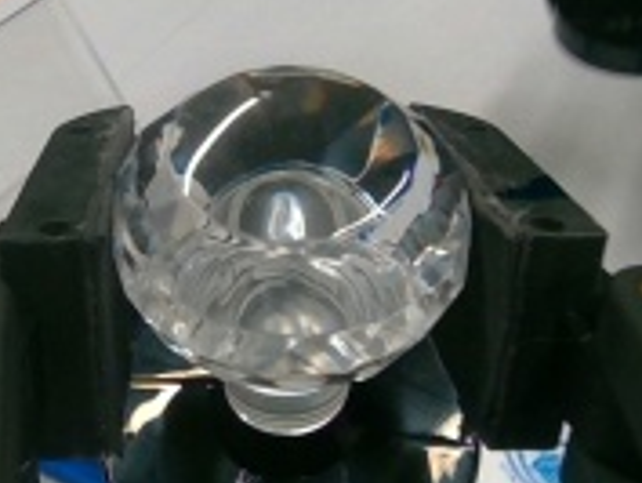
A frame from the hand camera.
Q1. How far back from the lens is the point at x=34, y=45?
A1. 27.5 cm

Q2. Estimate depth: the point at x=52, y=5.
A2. 28.0 cm

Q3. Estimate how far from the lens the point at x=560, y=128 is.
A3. 35.6 cm

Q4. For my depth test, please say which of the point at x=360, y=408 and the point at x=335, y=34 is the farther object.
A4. the point at x=335, y=34

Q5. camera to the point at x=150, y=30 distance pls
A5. 45.1 cm

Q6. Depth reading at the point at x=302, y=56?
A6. 41.8 cm

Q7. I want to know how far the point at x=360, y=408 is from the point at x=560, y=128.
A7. 27.8 cm

